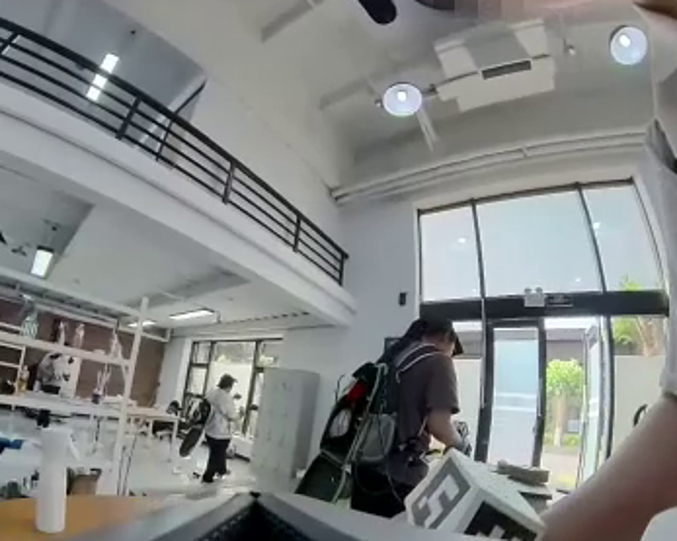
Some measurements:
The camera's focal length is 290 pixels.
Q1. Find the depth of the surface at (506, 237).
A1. About 4.61m.

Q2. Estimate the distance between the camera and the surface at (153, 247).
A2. About 3.07m.

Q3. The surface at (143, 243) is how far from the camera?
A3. About 2.97m.

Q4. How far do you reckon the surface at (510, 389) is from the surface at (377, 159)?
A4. About 4.36m.

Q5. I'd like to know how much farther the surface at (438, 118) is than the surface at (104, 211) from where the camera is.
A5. About 2.94m.

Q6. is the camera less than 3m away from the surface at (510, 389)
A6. No.

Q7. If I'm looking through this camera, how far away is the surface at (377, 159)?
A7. About 5.71m.

